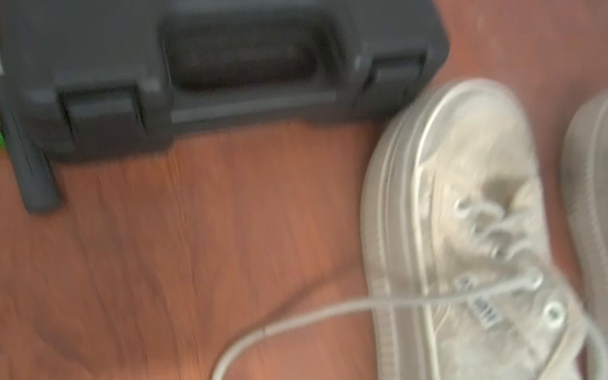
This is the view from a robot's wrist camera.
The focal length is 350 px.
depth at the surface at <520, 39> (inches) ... 14.2
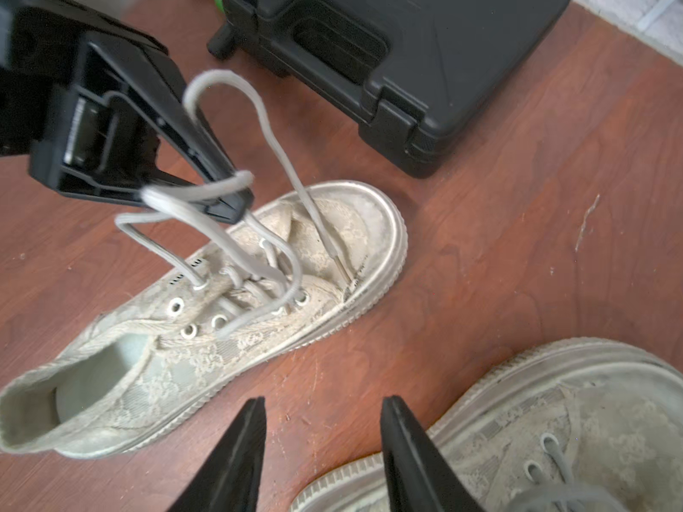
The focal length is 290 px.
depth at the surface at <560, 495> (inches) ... 5.2
